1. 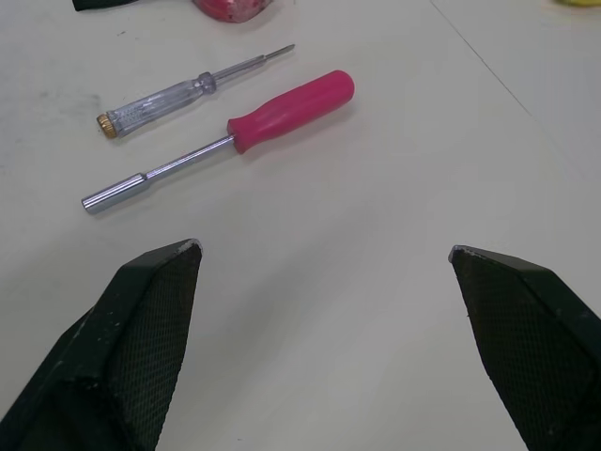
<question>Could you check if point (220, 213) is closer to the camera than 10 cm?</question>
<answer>no</answer>
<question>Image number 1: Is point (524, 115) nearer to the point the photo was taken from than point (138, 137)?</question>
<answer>no</answer>
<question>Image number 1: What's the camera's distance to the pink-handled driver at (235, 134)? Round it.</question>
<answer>about 22 cm</answer>
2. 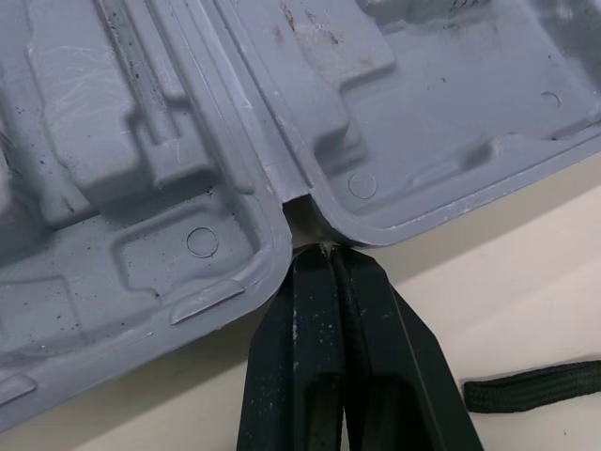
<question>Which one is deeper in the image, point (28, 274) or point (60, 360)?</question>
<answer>point (28, 274)</answer>
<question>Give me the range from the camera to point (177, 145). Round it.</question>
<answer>about 9 cm</answer>
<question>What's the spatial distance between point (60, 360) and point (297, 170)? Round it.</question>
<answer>about 6 cm</answer>
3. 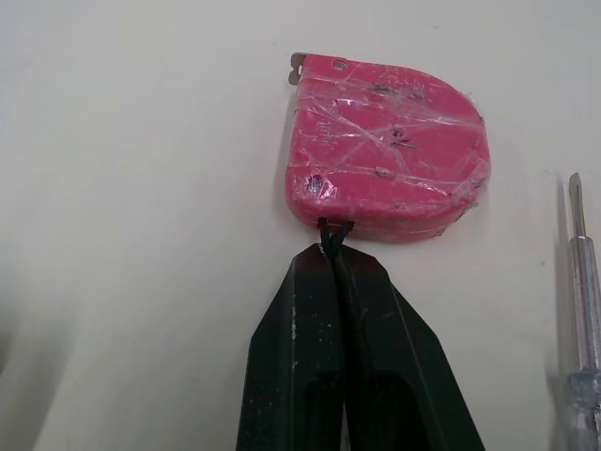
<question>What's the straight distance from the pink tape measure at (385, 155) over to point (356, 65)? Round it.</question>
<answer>about 4 cm</answer>
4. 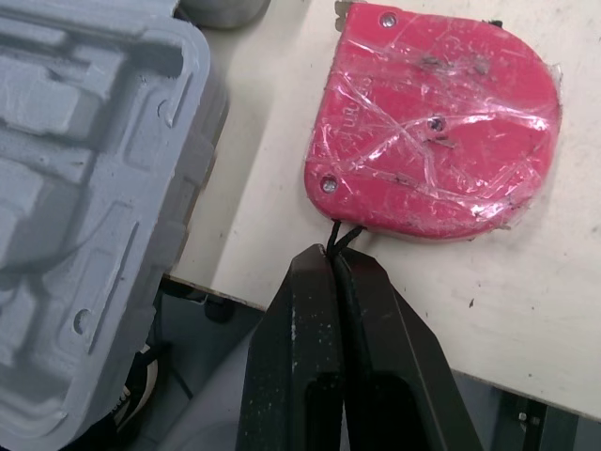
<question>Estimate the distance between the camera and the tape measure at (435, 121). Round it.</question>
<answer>about 9 cm</answer>
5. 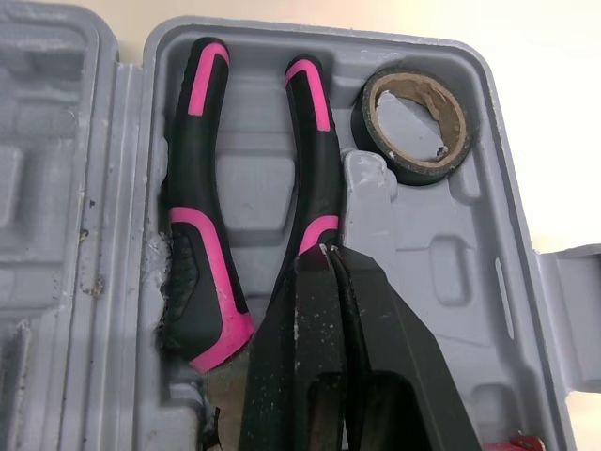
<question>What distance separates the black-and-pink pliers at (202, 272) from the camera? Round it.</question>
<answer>about 9 cm</answer>
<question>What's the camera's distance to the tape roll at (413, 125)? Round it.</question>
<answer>about 13 cm</answer>
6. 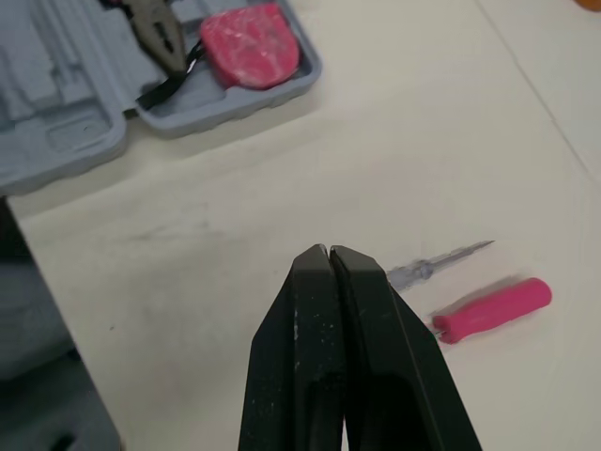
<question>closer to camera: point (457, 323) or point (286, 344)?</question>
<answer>point (286, 344)</answer>
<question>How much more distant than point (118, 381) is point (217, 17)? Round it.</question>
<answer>about 4 cm</answer>
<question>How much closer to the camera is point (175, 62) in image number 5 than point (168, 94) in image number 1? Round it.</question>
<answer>10 cm</answer>
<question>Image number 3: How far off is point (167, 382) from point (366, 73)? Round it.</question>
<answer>about 10 cm</answer>
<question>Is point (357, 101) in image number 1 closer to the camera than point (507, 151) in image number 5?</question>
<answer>no</answer>
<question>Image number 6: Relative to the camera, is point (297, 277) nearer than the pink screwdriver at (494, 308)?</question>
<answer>yes</answer>
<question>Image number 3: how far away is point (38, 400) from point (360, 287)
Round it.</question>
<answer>about 8 cm</answer>
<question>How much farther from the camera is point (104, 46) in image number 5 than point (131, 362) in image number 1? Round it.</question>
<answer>5 cm</answer>
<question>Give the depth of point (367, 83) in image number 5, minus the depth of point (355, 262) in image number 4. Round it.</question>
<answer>4 cm</answer>
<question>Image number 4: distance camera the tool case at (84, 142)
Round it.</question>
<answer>about 11 cm</answer>
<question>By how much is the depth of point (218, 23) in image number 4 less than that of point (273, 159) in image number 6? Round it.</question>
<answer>12 cm</answer>
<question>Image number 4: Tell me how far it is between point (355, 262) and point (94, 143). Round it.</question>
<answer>about 9 cm</answer>
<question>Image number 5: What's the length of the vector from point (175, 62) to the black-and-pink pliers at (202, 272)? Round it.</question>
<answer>about 7 cm</answer>
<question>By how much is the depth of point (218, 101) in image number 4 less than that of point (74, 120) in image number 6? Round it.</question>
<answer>9 cm</answer>
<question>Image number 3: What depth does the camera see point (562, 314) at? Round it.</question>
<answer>about 10 cm</answer>
